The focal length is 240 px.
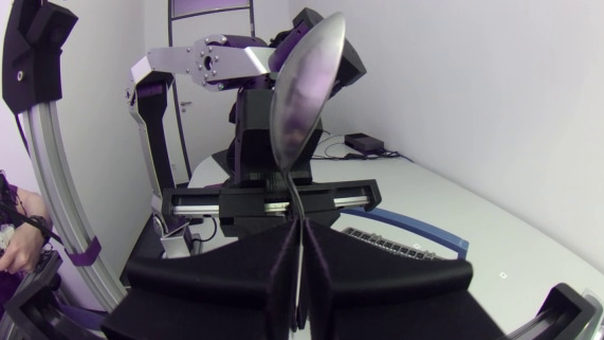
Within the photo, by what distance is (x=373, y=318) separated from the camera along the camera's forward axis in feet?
0.119

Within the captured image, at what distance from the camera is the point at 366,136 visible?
51.68 inches

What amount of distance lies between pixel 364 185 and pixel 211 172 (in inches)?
42.00

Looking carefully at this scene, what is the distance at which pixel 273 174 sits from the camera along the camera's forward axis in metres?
0.153

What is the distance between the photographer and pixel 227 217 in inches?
5.59

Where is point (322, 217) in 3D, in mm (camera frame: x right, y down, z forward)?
(13, 31, 154)

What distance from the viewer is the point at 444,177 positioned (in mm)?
848

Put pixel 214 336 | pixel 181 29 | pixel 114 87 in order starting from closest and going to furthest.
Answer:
pixel 214 336 → pixel 114 87 → pixel 181 29

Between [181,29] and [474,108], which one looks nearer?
[474,108]

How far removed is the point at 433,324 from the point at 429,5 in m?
1.037

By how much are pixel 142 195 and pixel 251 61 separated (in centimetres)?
245.7

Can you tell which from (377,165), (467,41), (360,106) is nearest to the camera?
(467,41)

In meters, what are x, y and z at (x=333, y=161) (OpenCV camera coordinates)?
(0.150, -0.040, 1.135)

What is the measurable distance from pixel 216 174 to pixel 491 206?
1.141 metres

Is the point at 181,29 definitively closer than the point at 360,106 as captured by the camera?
No

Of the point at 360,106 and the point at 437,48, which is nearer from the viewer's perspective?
the point at 437,48

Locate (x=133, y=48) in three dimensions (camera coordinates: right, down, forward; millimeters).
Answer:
(-1884, -1335, 1936)

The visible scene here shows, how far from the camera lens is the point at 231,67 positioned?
0.683 ft

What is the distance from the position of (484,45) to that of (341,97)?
119.6 cm

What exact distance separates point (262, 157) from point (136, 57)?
294.7 cm

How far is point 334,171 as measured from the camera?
3.326 ft

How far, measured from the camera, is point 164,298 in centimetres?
3.7

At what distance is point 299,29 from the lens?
16.1 centimetres
